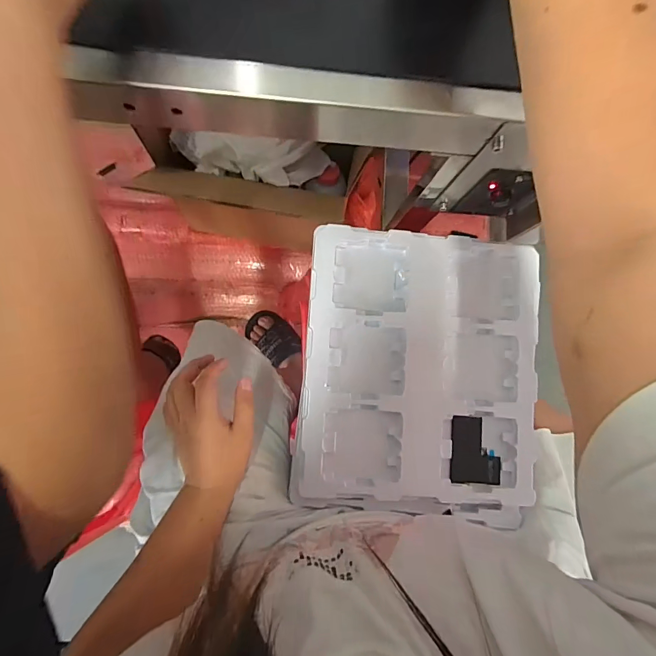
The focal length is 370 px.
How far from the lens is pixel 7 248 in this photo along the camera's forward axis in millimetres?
169

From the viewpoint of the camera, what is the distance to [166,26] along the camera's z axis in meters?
0.36

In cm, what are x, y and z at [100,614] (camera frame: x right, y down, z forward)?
(-19.1, 24.0, 31.4)

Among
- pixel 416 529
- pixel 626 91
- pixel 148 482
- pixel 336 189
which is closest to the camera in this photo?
pixel 626 91

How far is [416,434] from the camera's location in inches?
17.28

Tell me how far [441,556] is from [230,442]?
0.745ft

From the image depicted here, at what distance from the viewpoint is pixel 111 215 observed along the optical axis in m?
0.90

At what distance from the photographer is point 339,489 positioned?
1.406ft

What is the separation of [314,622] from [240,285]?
2.817ft

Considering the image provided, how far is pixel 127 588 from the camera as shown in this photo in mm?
322

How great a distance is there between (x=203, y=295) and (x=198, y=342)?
0.51 m

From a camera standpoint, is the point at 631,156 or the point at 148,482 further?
the point at 148,482

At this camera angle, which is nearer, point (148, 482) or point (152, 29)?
point (152, 29)

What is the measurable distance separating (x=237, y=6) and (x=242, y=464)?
0.47 m

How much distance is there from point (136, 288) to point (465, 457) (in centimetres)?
81.7

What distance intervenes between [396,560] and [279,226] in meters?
0.71

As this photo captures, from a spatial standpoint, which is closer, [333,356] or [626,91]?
[626,91]

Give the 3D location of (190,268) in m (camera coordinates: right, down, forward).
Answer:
(-0.361, -0.155, 0.979)

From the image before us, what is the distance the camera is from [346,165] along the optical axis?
756 millimetres

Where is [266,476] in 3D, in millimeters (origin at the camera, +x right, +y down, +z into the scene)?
(-70, 170, 426)

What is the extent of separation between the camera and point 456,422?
1.484 ft

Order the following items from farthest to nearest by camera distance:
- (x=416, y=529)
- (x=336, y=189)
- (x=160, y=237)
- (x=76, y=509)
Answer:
(x=160, y=237)
(x=336, y=189)
(x=416, y=529)
(x=76, y=509)

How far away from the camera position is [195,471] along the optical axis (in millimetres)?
368
